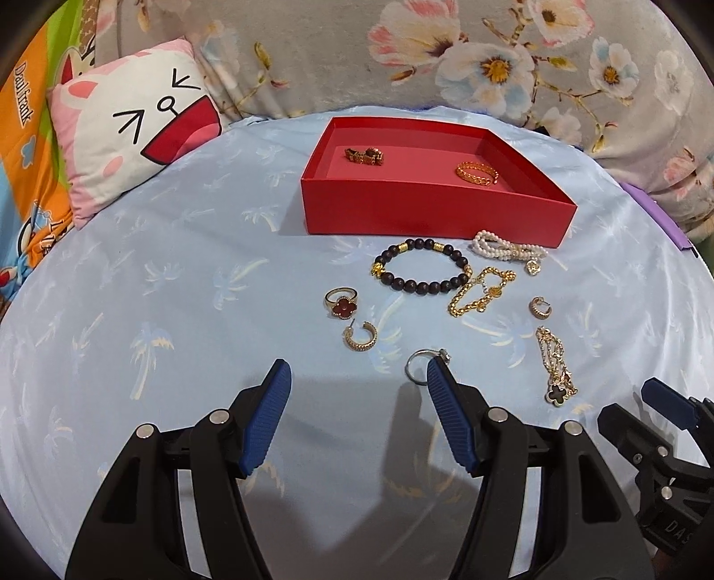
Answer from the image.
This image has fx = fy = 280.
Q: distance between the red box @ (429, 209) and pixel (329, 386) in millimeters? Approximately 146 mm.
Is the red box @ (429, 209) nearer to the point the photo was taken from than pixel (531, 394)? No.
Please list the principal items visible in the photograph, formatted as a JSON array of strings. ["red open box", "dark beaded bracelet", "white beaded bracelet", "gold-coloured chain jewellery", "rings", "hoop-shaped jewellery", "cushion with a cartoon face", "light blue patterned sheet", "floral fabric", "colourful printed fabric", "purple object", "black and blue gripper fingers"]
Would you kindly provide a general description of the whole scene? Several pieces of jewellery are spread across a light blue sheet with a palm tree pattern, in front of an open red box that holds two more pieces. A cushion with a laughing cartoon face rests at the upper left, and floral fabric fills the background. Black gripper fingers with blue pads extend into view from the lower edge.
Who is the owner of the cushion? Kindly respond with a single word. Indeterminable
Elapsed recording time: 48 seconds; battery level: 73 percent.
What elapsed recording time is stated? 48 seconds
